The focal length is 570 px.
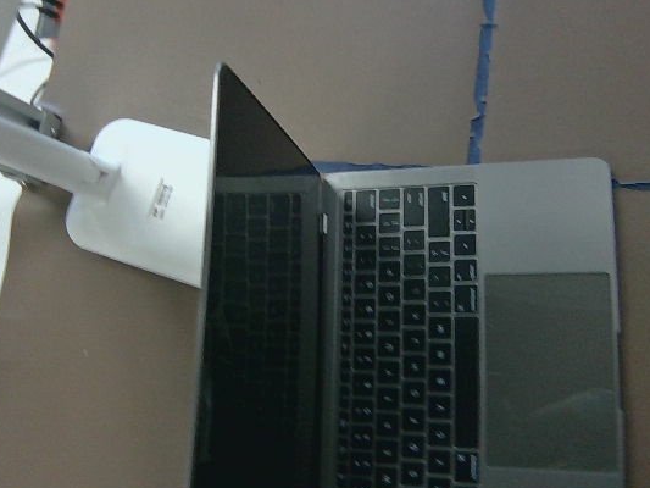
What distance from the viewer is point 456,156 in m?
0.439

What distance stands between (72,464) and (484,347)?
1.141 ft

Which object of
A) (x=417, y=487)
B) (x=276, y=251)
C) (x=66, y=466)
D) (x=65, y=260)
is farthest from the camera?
(x=65, y=260)

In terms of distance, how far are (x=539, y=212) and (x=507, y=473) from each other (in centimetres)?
18.5

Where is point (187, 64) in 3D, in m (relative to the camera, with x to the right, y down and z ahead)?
(-0.124, -0.162, 0.511)

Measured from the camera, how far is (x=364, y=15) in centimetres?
47.7

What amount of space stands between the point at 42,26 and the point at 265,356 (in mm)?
585

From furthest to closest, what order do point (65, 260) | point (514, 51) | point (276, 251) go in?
point (65, 260) > point (514, 51) > point (276, 251)

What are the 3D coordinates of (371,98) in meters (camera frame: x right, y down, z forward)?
(0.038, -0.120, 0.464)

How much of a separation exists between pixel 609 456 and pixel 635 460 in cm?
1.9

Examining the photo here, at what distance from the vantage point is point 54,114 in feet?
1.754

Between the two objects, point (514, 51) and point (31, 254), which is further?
point (31, 254)

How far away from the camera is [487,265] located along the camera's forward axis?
0.414 metres

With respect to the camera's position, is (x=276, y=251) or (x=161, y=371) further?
(x=161, y=371)

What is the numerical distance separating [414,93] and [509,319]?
0.192 m

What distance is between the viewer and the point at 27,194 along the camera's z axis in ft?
1.738

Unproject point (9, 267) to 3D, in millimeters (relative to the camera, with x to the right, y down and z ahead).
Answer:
(-288, 22, 522)

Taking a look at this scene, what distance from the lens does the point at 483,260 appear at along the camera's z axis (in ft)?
1.361

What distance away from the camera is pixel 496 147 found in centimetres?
43.3

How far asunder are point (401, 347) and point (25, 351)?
1.087 feet

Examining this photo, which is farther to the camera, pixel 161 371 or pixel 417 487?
pixel 161 371

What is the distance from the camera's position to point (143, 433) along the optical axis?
1.524 ft

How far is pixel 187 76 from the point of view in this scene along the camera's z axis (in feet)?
1.668
